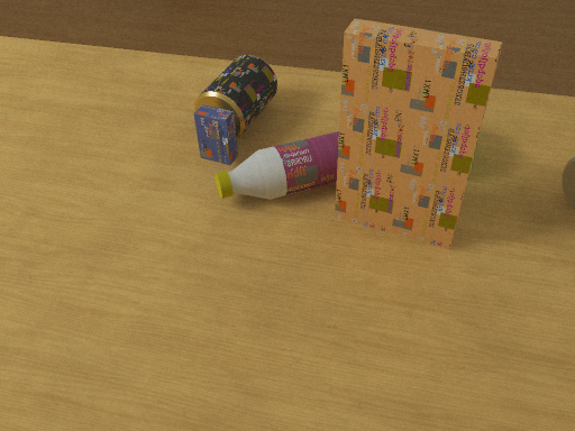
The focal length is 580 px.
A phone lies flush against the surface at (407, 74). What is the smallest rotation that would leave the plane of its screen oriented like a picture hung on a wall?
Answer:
Approximately 0°
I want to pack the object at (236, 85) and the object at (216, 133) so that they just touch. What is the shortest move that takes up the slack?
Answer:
Approximately 0.018 meters
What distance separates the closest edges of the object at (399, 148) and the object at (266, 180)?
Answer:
Approximately 0.019 meters
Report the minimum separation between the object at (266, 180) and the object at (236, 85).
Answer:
Approximately 0.069 meters
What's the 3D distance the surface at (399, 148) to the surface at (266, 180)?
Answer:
Approximately 0.158 meters
